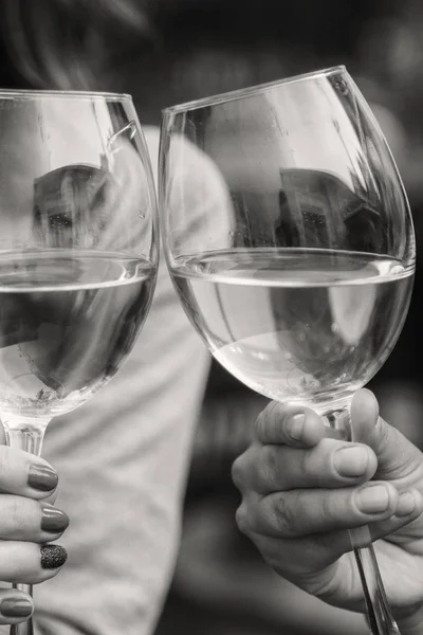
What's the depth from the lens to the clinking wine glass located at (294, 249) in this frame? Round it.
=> 51 centimetres
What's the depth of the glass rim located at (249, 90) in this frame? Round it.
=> 51 centimetres
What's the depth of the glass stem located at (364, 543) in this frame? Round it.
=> 57 centimetres
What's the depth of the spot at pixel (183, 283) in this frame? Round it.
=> 53 centimetres
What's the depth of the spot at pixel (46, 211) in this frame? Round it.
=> 52 centimetres
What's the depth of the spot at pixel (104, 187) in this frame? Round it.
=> 53 centimetres
